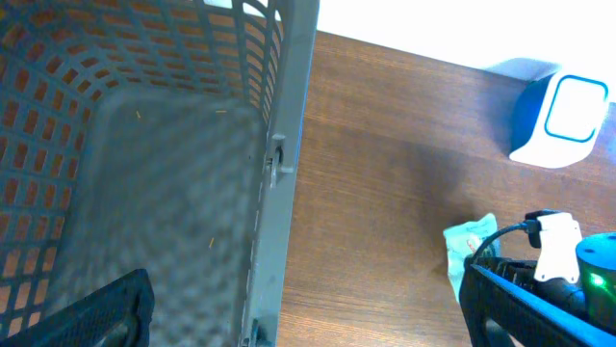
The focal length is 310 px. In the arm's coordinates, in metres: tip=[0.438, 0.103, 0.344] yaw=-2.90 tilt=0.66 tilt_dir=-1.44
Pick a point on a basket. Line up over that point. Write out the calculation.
Basket: pixel (155, 87)
Going straight down, the gripper lands at: (286, 247)
Error right in the image: about -0.190 m
Error up in the image: about 0.218 m
Image right, in the arm's axes = (cos(yaw), sin(yaw)) = (cos(-2.90), sin(-2.90)) = (-0.971, -0.239)
Image up, in the arm's axes = (-sin(yaw), cos(yaw)) = (0.239, -0.971)
Move = error right * image right + error up * image up = -0.190 * (-0.971, -0.239) + 0.218 * (0.239, -0.971) = (0.237, -0.166) m
Goal = tip + move = (0.438, 0.103) + (0.237, -0.166) = (0.675, -0.063) m
Distance to move = sqrt(0.237^2 + (-0.166)^2) = 0.289 m
Lined up before the move (within 0.02 m)? 0.289 >= 0.02, so no
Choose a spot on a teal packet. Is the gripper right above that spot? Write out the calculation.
Teal packet: pixel (465, 235)
Going straight down, the gripper lands at: (286, 247)
Error right in the image: about 0.252 m
Error up in the image: about 0.018 m
Image right, in the arm's axes = (cos(yaw), sin(yaw)) = (cos(-2.90), sin(-2.90)) = (-0.971, -0.239)
Image up, in the arm's axes = (-sin(yaw), cos(yaw)) = (0.239, -0.971)
Move = error right * image right + error up * image up = 0.252 * (-0.971, -0.239) + 0.018 * (0.239, -0.971) = (-0.240, -0.078) m
Goal = tip + move = (0.438, 0.103) + (-0.240, -0.078) = (0.198, 0.025) m
Distance to move = sqrt((-0.240)^2 + (-0.078)^2) = 0.252 m
Lined up (within 0.02 m)? 0.252 >= 0.02, so no
